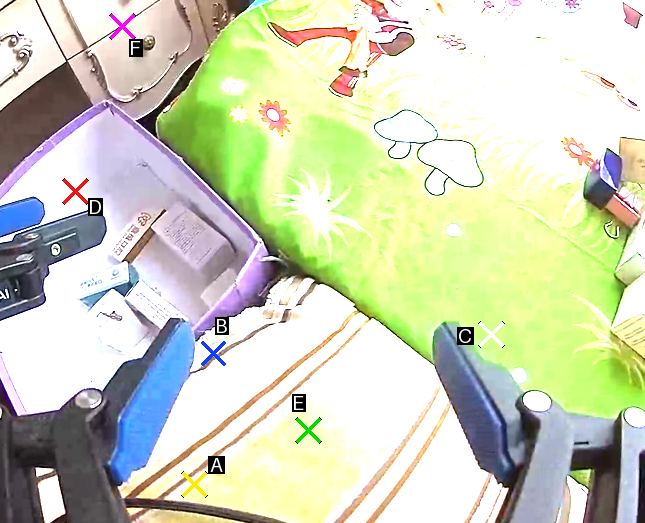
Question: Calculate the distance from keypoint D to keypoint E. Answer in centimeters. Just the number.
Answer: 43.0

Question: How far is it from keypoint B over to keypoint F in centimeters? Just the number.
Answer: 59.9

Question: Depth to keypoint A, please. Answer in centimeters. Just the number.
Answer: 12.4

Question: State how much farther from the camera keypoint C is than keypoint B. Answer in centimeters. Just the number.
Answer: 3.8

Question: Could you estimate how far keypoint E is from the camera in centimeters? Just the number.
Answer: 15.0

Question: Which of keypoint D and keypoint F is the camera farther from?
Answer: keypoint F

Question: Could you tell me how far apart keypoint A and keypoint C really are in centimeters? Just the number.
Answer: 19.2

